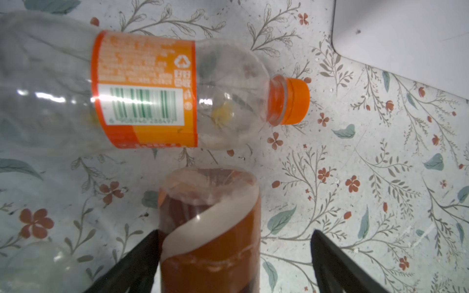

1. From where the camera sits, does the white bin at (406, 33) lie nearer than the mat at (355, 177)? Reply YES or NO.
YES
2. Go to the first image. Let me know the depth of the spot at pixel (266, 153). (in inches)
6
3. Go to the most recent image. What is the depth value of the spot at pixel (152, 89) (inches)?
3
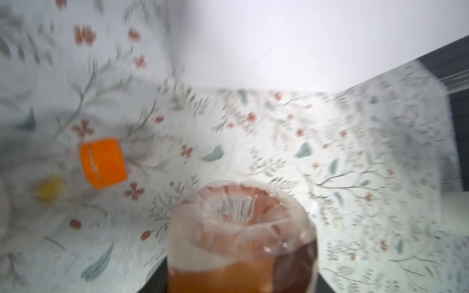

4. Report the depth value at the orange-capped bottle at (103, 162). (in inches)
4
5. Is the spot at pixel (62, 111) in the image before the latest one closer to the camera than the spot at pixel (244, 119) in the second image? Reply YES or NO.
YES
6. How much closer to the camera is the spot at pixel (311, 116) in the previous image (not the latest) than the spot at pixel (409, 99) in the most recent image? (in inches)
9
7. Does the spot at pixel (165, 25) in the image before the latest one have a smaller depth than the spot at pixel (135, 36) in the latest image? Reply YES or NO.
YES
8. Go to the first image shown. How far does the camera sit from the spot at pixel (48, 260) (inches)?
4
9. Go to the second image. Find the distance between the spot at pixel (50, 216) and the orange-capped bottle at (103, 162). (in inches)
3
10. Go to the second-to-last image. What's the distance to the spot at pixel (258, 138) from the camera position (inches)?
6
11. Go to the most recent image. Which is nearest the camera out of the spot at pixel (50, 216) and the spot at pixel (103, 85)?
spot at pixel (50, 216)
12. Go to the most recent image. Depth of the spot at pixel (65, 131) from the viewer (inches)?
5
